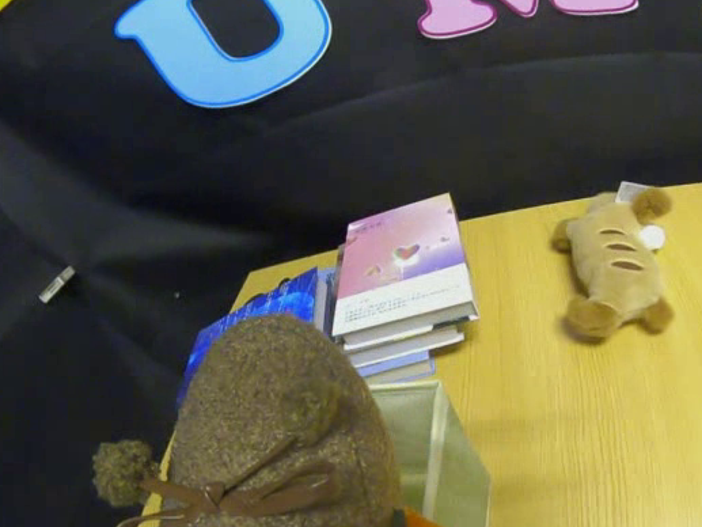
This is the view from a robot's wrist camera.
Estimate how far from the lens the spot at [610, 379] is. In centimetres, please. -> Somewhere near 37.4 cm.
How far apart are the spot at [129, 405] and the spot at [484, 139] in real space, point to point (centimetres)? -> approx 94.1 cm
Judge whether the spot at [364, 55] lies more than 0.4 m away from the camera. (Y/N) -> Y
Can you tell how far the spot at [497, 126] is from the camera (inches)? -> It's about 25.8 in away.
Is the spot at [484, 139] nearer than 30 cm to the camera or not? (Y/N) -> N
